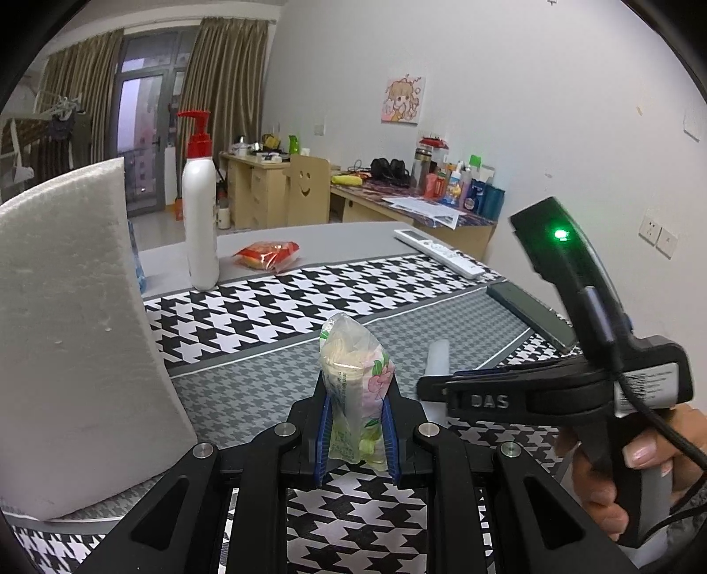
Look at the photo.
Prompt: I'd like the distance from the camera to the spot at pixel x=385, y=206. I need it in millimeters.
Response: It's roughly 772 millimeters from the lens.

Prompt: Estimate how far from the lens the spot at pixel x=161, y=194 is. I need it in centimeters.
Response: About 268.9 centimeters from the camera.

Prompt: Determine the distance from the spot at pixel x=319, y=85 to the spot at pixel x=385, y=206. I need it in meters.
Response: Roughly 1.900 meters.

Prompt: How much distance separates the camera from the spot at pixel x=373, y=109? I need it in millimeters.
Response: 1388 millimeters from the camera.

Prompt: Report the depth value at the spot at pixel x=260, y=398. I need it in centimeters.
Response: The camera is 18.0 centimeters from the spot at pixel x=260, y=398.

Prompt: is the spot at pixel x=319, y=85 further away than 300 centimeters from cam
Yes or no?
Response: no

